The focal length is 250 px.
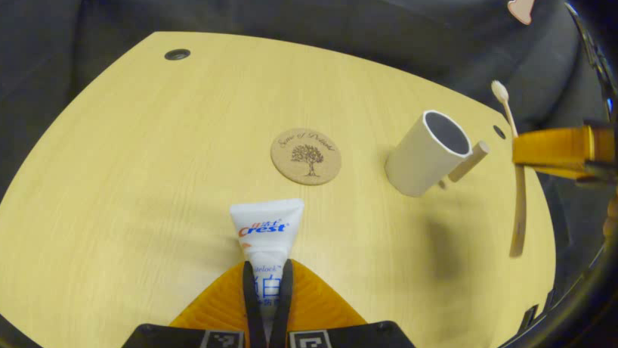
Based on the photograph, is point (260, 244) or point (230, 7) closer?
point (260, 244)

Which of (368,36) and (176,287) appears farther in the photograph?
(368,36)

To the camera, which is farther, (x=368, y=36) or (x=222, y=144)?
(x=368, y=36)

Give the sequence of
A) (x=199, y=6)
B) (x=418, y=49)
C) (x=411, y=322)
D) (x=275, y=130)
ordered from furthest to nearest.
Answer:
(x=418, y=49)
(x=199, y=6)
(x=275, y=130)
(x=411, y=322)

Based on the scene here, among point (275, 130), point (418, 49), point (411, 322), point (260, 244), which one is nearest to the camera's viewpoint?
point (260, 244)

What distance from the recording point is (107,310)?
0.493 feet

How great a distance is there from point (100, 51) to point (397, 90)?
41.58 inches

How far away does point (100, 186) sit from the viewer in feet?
0.75

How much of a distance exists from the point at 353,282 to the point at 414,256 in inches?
4.09

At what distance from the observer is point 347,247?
11.25 inches

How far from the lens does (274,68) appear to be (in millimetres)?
478

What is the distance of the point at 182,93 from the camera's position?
0.36 metres

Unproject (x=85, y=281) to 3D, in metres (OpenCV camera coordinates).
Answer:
(-0.242, 0.150, 0.157)

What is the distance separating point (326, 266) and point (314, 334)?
201 millimetres

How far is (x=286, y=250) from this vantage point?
0.14m

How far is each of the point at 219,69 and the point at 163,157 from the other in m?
0.27

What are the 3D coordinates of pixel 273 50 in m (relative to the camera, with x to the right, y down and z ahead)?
(-0.080, -0.355, 0.534)

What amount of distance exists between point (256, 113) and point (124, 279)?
1.103 feet

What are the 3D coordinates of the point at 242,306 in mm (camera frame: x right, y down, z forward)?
(-27, 70, 93)

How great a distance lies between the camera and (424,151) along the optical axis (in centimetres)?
29.3

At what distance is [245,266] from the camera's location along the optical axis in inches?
5.11

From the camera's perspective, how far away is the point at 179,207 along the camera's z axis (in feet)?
0.83

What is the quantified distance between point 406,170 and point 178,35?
0.68 metres
